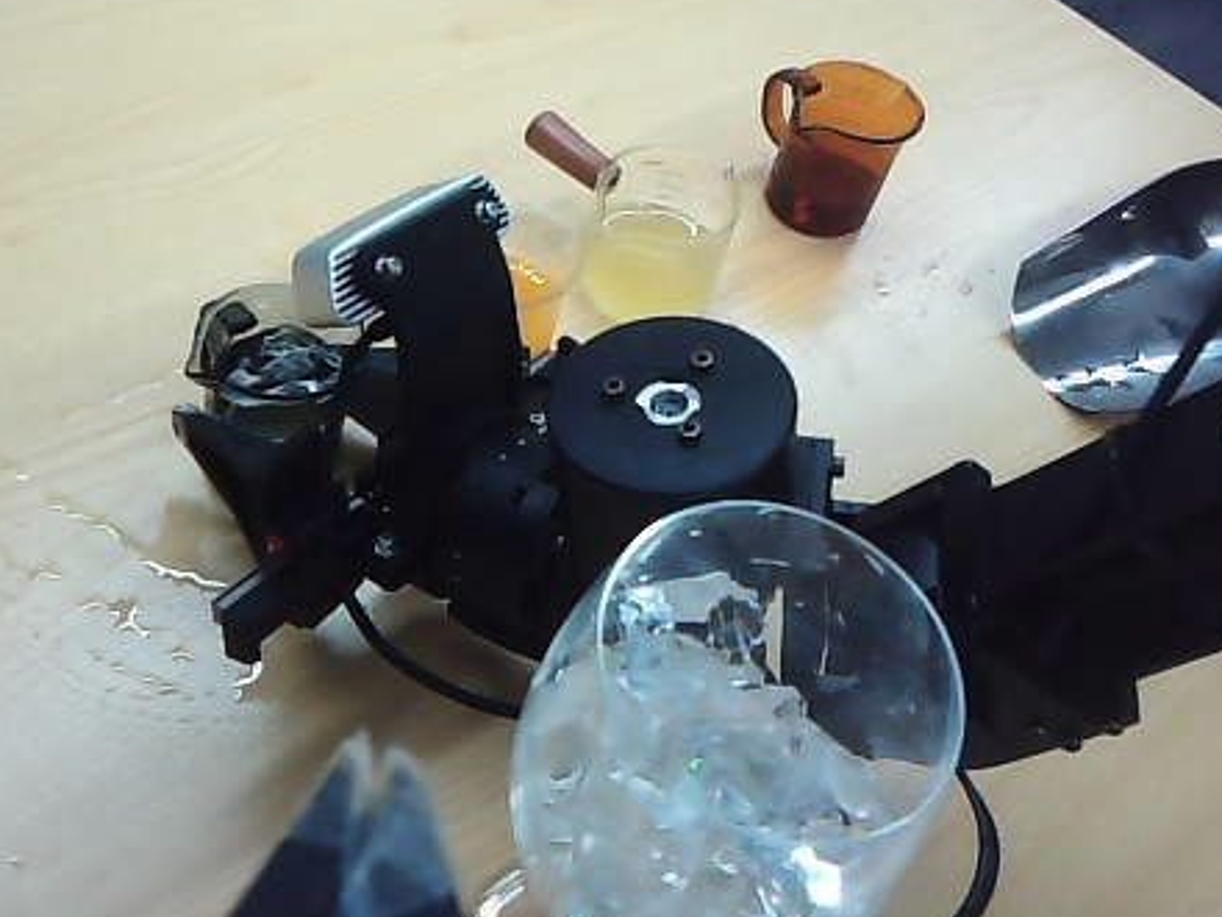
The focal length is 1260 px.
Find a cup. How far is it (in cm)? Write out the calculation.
Location: (840, 118)
Endpoints: (842, 62), (842, 234)
Span in pixels = 234 - 62 = 172 px
Real span: about 8.0 cm
Depth = focal length * real span / span in pixels = 1260 * 8.0 / 172 = 58.6 cm
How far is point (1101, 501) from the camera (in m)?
0.278
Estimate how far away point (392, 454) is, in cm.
38.9
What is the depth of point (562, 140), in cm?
55.4
